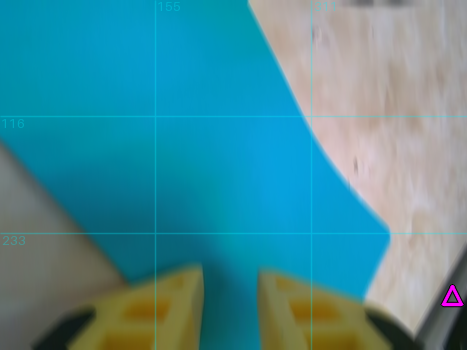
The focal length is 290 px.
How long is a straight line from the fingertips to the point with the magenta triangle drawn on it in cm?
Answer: 28.0
